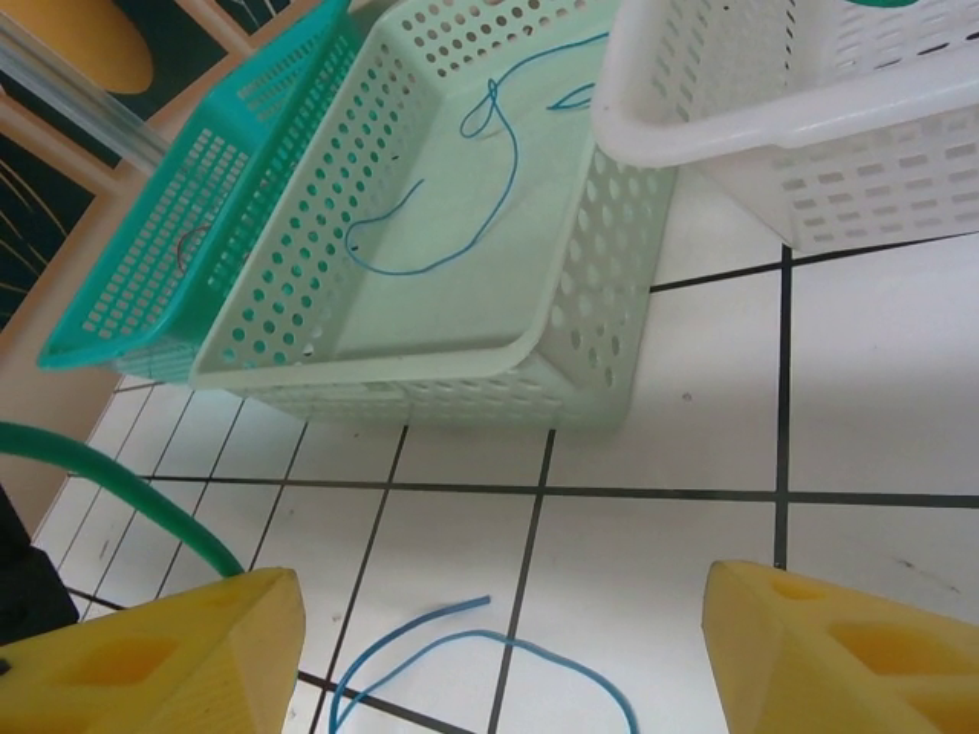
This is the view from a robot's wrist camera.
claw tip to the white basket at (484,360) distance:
11.8 cm.
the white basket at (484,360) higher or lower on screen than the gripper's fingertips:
Higher.
